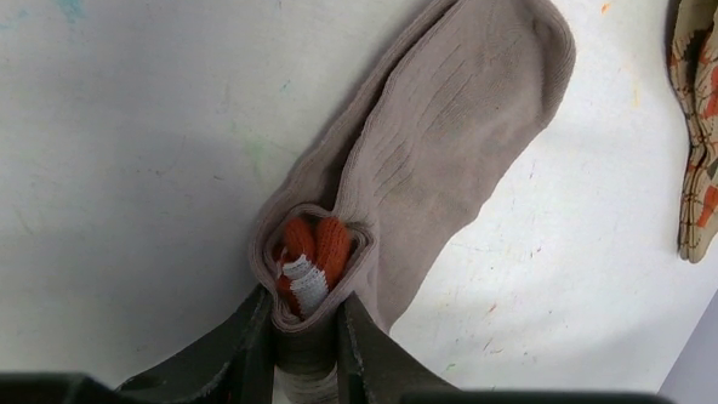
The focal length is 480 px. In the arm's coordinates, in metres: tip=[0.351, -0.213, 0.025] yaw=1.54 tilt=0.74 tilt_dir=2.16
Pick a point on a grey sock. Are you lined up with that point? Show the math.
Grey sock: at (452, 127)
Going straight down, the gripper lands at: (282, 274)
Gap right in the image ≈ 0.064 m
Gap up in the image ≈ 0.043 m
Image right, in the arm's axes = (cos(yaw), sin(yaw)) = (cos(1.54), sin(1.54)) = (0.031, 1.000)
Image up, in the arm's axes = (-sin(yaw), cos(yaw)) = (-1.000, 0.031)
Move = gap right × image right + gap up × image up = 0.064 × (0.031, 1.000) + 0.043 × (-1.000, 0.031) = (-0.041, 0.065) m
New position = tip + move = (0.351, -0.213) + (-0.041, 0.065) = (0.310, -0.148) m
Distance to move = √((-0.041)² + 0.065²) = 0.077 m
Lined up (within 0.02 m)? 0.077 ≥ 0.02, so no
